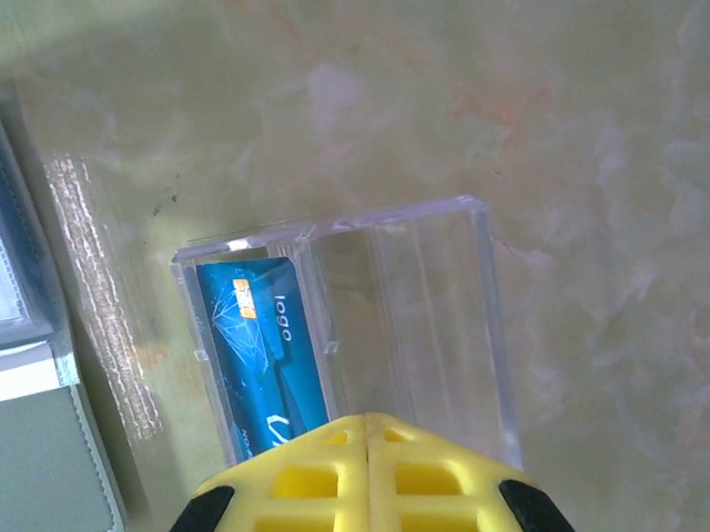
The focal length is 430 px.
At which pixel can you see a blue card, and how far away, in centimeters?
(266,355), 11.5 centimeters

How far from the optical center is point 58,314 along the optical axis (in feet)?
0.475

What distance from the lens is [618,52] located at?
132 millimetres

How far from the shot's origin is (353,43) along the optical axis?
0.133 meters

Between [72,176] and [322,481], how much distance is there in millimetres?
129

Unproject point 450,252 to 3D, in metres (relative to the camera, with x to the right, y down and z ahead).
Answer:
(0.030, -0.005, 0.142)

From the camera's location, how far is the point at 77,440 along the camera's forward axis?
0.146 m

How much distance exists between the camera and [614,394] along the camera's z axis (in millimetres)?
147

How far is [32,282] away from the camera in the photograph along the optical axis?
5.44 inches

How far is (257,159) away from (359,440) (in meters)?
0.096

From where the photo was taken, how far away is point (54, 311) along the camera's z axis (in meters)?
0.144

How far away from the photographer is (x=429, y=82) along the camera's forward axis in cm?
13.4

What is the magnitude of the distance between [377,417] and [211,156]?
9.8 cm

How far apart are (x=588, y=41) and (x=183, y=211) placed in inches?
5.46

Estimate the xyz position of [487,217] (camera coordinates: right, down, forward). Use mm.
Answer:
(42, -16, 140)

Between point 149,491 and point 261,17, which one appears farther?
point 149,491

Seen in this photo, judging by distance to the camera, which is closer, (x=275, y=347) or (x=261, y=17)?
(x=275, y=347)
